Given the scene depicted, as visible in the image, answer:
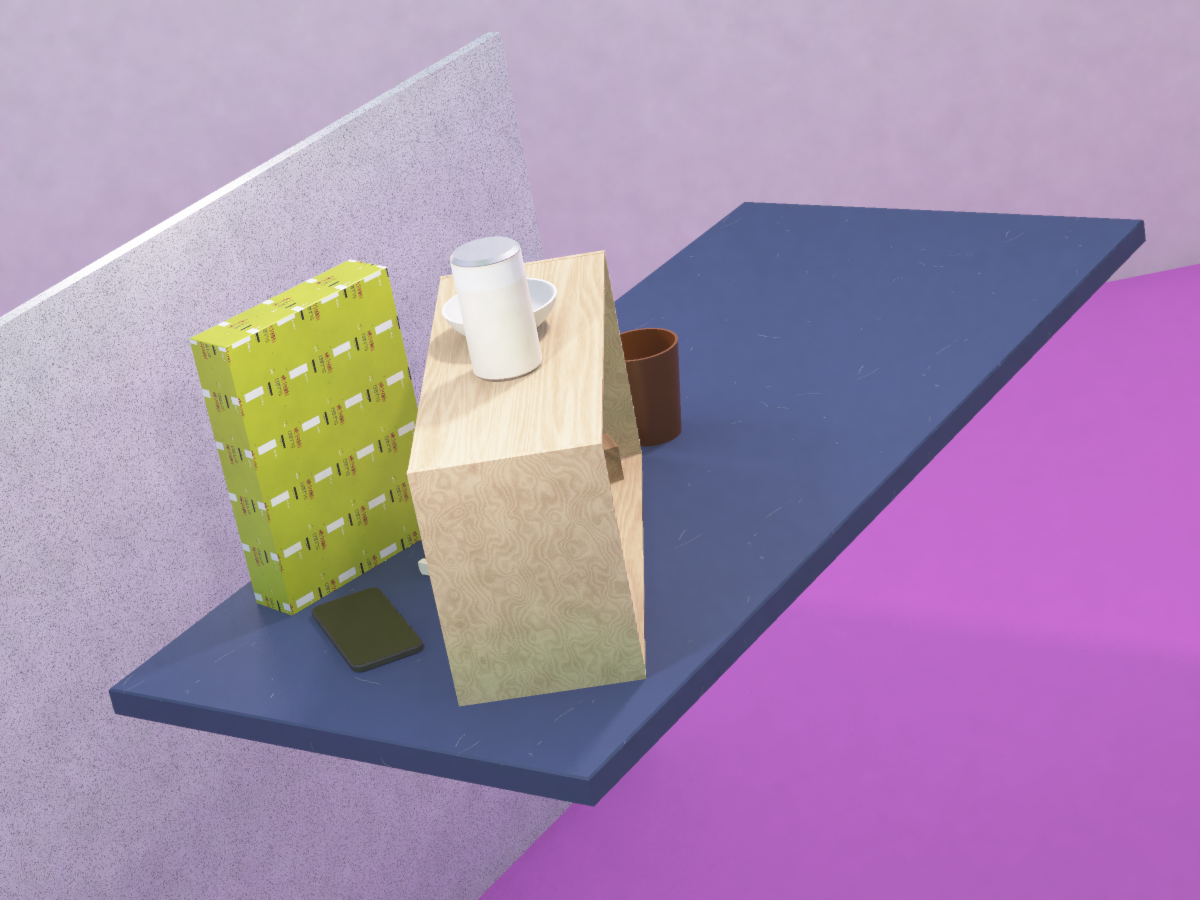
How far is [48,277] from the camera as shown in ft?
16.871

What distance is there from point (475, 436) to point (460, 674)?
0.219 metres

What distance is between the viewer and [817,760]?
3.928 m

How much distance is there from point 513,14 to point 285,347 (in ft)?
8.392

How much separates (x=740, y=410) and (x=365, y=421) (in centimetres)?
45.6

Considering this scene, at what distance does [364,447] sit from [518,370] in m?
0.269

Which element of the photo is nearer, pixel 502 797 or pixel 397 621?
pixel 397 621

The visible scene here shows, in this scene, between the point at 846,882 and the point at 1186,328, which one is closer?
the point at 846,882

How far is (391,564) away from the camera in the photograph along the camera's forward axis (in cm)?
271.0

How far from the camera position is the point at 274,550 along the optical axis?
8.580ft

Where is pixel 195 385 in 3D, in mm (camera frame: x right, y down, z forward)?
(-480, -76, 3158)

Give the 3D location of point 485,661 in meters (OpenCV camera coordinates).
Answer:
(-0.103, 0.191, 2.403)

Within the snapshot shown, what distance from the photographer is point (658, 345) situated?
288.1 centimetres

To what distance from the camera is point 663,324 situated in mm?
3169

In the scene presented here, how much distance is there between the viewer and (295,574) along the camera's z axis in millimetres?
2637

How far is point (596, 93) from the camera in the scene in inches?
200.91

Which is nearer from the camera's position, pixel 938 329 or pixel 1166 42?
pixel 938 329
